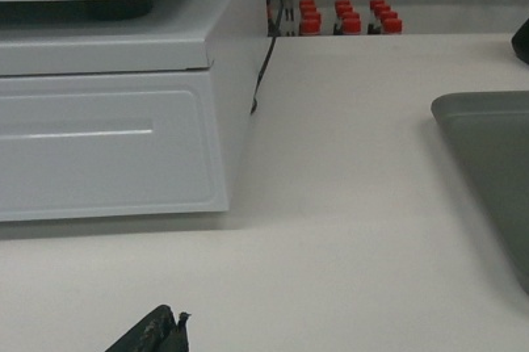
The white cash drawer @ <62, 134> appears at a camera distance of 26.8 cm.
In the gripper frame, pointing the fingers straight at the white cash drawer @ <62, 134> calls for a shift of 14.9 cm left and 4.0 cm down.
